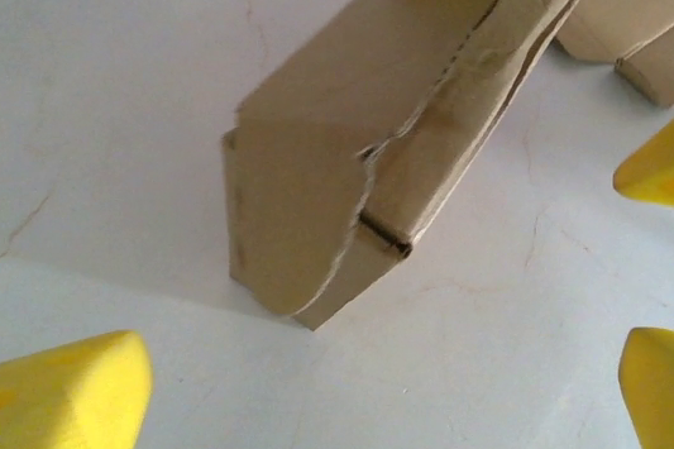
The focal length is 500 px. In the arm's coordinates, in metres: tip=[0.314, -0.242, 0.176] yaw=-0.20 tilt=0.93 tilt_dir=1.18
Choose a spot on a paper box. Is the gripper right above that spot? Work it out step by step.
Paper box: at (646, 19)
Spot straight below the gripper: (305, 393)
Offset right in the picture ≈ 0.257 m
Offset up in the picture ≈ 0.272 m
Picture right, in the arm's axes = (cos(yaw), sin(yaw)) = (cos(-0.20), sin(-0.20)) = (0.980, -0.199)
Picture up, in the arm's axes = (-sin(yaw), cos(yaw)) = (0.199, 0.980)
Move = offset right * picture right + offset up * picture up = 0.257 * (0.980, -0.199) + 0.272 * (0.199, 0.980) = (0.306, 0.215) m
Goal = tip + move = (0.314, -0.242) + (0.306, 0.215) = (0.620, -0.027) m
Distance to move = sqrt(0.306^2 + 0.215^2) = 0.374 m
Lined up (within 0.02 m)? 0.374 >= 0.02, so no
